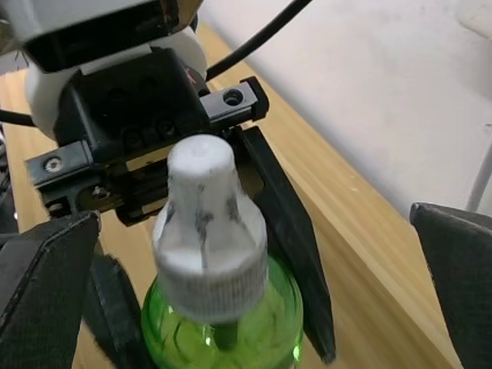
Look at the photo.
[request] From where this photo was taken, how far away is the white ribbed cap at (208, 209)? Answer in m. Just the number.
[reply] 0.10
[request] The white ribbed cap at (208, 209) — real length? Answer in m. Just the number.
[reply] 0.04
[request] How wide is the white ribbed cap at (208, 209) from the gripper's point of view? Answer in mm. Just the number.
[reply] 26
